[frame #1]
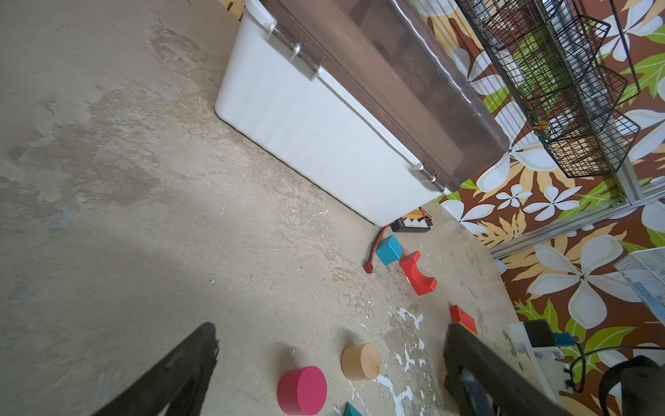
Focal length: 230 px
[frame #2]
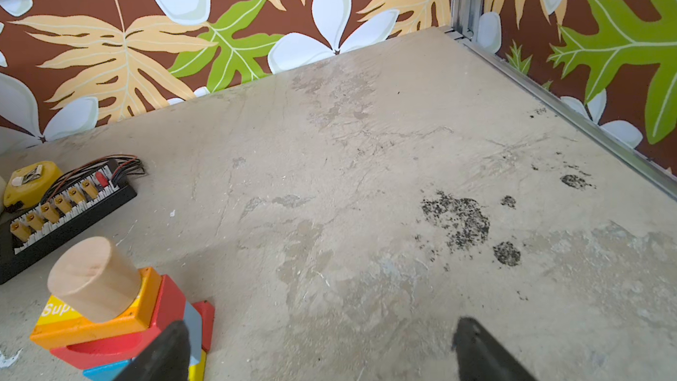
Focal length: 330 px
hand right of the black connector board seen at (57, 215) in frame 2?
Yep
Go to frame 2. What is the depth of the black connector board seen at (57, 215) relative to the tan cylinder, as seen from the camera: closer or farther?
farther
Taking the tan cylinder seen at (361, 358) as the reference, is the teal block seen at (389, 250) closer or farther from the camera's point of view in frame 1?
farther
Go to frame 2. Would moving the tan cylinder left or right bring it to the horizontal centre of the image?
right
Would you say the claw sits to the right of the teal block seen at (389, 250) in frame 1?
Nope
